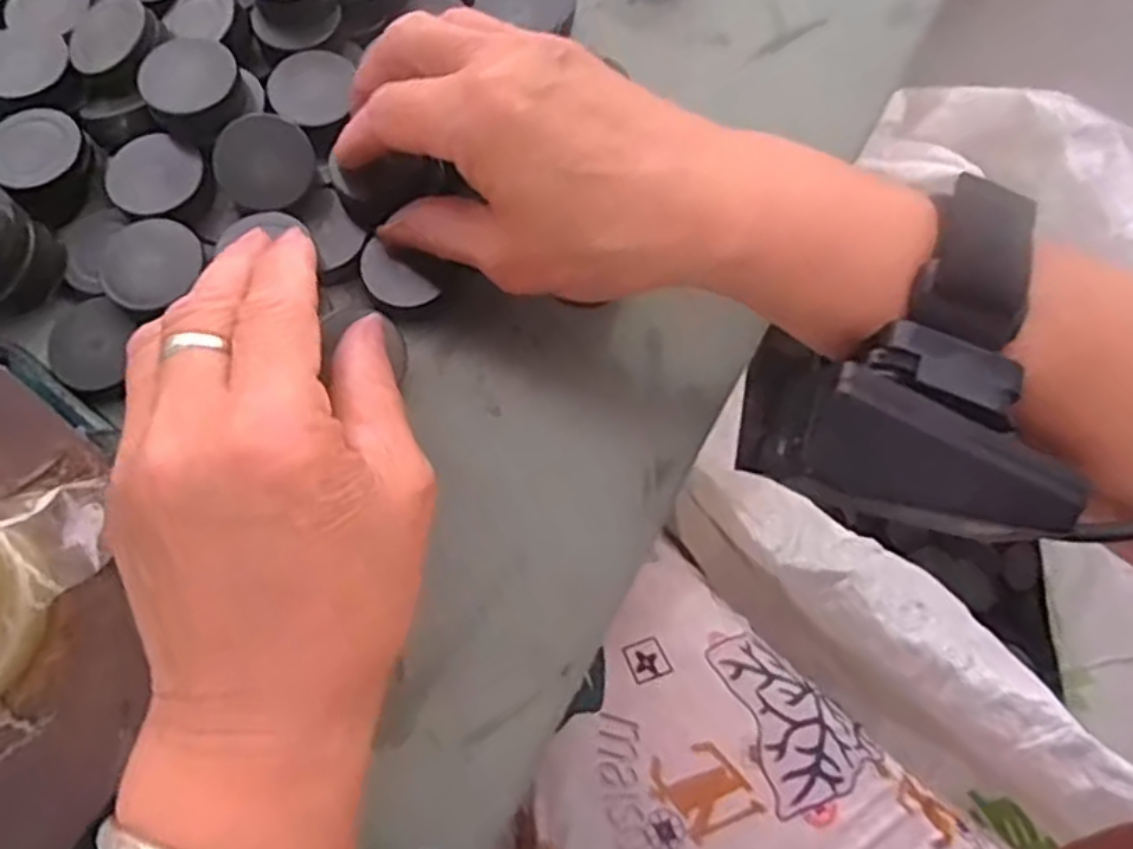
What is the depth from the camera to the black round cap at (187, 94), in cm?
28.6
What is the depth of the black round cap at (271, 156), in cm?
28.2
